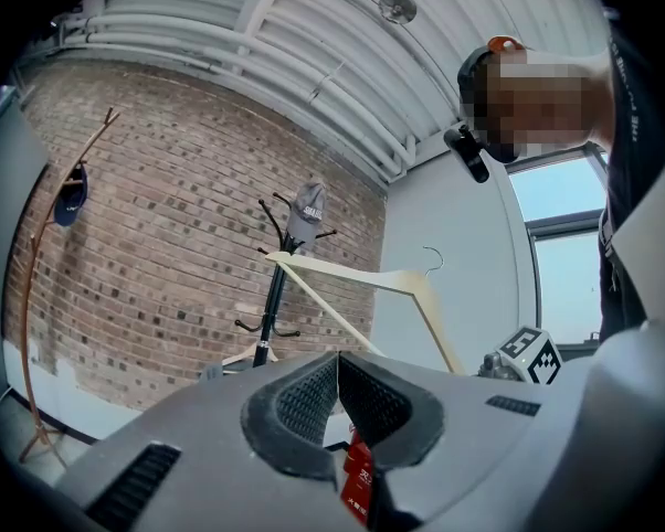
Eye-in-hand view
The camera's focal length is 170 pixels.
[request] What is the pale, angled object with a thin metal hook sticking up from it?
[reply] It is a clothes hanger.
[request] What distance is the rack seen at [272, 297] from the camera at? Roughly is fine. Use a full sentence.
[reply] From where the picture was taken, the rack seen at [272, 297] is about 2 ft away.
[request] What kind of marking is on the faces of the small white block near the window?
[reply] Black-and-white square marker patterns
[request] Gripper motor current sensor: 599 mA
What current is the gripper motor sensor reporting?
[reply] 599 mA
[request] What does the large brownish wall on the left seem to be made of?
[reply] It seems to be made of bricks.
